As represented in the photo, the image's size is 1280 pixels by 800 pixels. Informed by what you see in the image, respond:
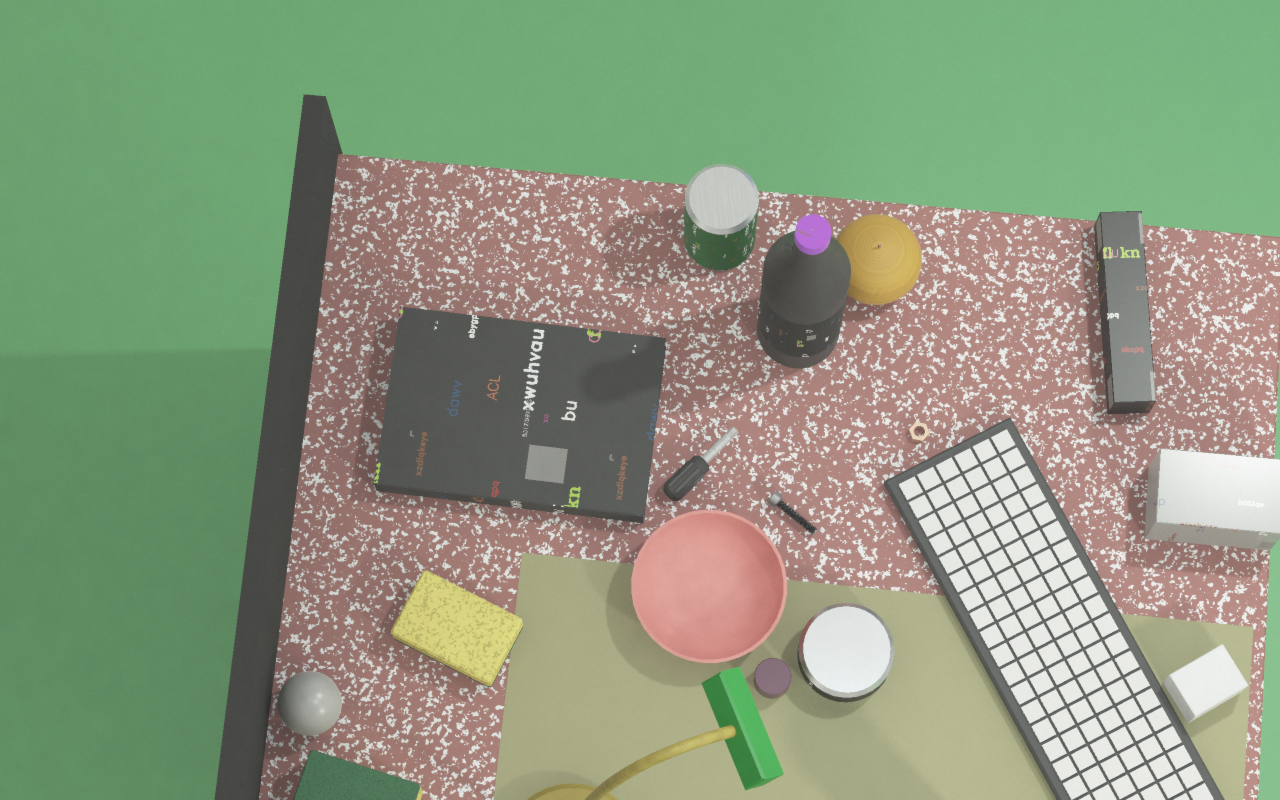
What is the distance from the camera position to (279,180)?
381.2 cm

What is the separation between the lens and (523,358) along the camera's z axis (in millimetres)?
2972

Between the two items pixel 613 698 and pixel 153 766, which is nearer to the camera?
pixel 613 698

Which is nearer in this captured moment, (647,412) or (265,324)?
(647,412)

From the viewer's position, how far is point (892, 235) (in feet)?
9.685

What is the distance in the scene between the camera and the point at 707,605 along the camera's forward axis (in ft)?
9.648

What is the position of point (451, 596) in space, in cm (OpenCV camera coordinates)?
(-16.8, 17.5, 291.8)

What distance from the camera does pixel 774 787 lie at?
2904 mm

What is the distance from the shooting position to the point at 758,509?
2967 millimetres

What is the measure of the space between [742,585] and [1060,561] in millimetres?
286

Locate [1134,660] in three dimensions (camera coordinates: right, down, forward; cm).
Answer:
(44.0, 23.2, 291.3)

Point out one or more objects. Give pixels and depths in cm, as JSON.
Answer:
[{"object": "screwdriver", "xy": [695, 469], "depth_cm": 295.6}, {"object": "box", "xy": [1124, 312], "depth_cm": 296.4}]

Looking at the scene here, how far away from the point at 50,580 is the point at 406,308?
89.2 cm

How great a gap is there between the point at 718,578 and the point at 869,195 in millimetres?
964

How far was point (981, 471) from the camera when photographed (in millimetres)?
2956

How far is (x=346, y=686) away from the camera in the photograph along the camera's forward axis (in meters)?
2.929

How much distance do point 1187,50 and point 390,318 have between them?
125.1cm
